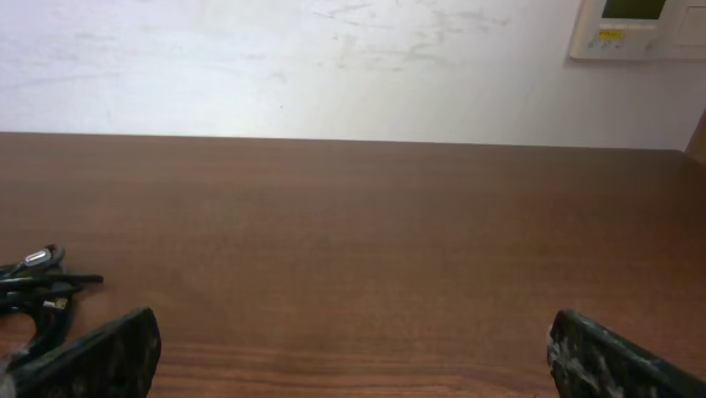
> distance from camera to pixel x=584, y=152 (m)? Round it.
0.62
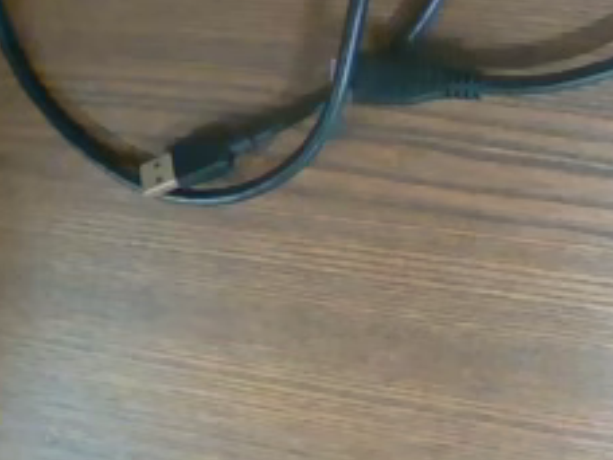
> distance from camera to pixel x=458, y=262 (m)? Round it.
0.28
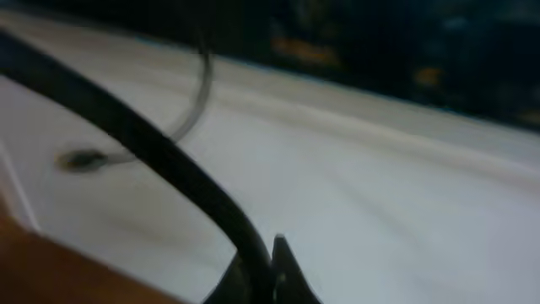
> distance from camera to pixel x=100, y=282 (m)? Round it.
0.46
